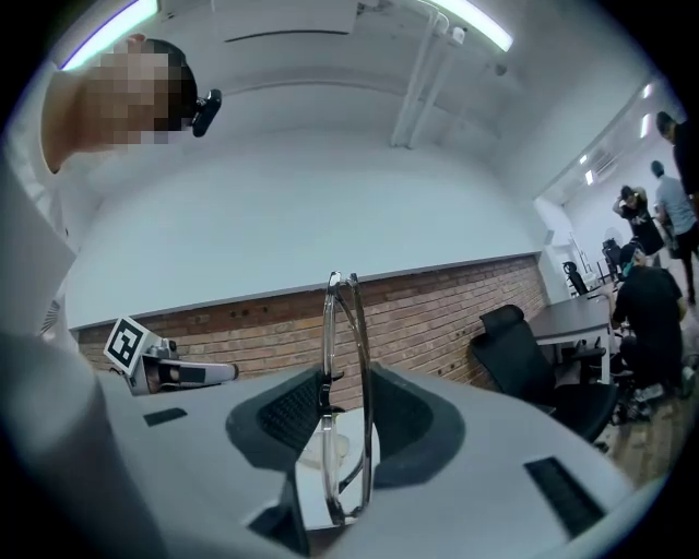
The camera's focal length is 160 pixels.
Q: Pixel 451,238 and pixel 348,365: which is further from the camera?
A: Pixel 451,238.
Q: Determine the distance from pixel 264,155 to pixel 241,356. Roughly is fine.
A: ~1454 millimeters.
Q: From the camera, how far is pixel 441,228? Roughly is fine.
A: ~1063 millimeters.
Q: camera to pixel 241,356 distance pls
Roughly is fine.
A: ~739 millimeters.
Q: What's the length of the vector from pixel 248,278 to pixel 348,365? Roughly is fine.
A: ~677 millimeters.
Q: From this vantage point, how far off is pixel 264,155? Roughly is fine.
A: ~1054 millimeters.
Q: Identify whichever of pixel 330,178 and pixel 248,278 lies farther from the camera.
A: Pixel 330,178.
